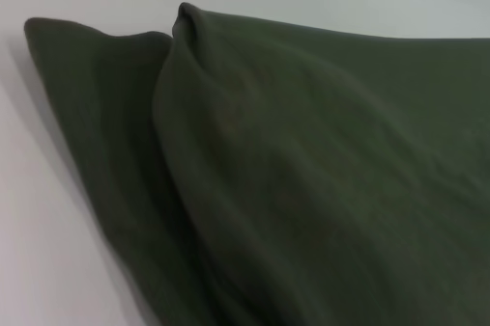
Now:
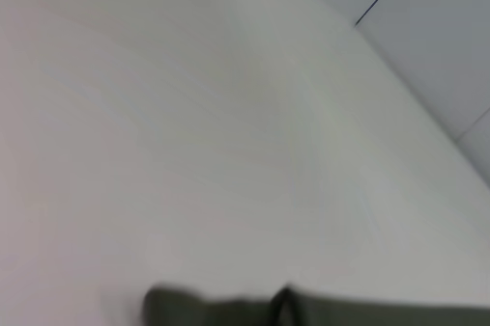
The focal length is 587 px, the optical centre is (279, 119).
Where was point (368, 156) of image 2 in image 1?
[426, 3]
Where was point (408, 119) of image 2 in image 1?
out of view
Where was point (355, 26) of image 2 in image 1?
out of view
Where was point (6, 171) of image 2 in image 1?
out of view
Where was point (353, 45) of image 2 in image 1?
out of view
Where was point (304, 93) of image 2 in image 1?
out of view
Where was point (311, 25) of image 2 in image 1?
out of view
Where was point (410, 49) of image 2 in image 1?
out of view
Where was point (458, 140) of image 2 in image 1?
out of view
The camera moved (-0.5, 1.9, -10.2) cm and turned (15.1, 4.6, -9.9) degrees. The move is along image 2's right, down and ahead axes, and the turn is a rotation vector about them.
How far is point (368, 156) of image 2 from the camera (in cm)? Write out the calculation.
Match in image 1: (426, 3)
Lens distortion: small
Corrected for the turn = (426, 3) rotated by (-15.1, -4.6, 9.9) degrees = (379, 181)
Disparity in y = 181 - 156 = 25 px
Pixels from centre = 181 - 119 = 62 px
Depth = (focal length * move down - pixels from centre * move ahead) / disparity = (587 * 1.9 - 62 * (-10.2)) / 25 = (1115.3 - (-632.4)) / 25 = 1747.7 / 25 = 69.9 cm
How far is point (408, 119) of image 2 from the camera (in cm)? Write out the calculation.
Match in image 1: out of view, so can't triangulate
Depth by eye ~ 104.0 cm
